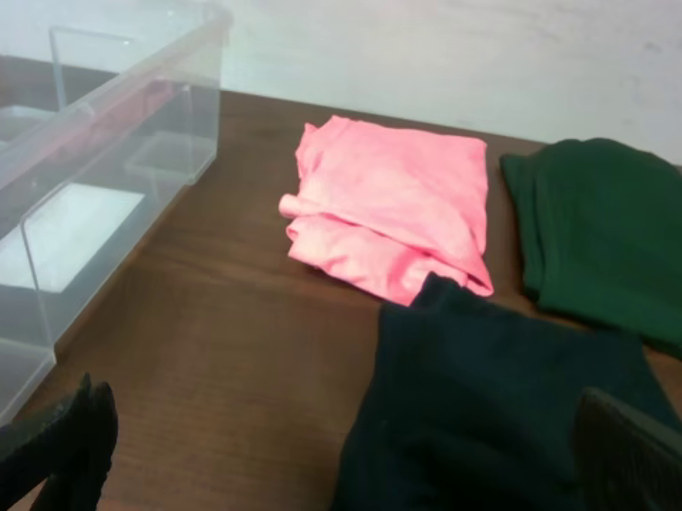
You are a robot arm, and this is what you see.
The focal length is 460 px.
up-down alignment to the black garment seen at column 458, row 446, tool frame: 0.106 m down
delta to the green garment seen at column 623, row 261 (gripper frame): 0.206 m to the right, 0.075 m down, 0.236 m forward
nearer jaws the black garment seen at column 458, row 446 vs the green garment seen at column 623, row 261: the black garment
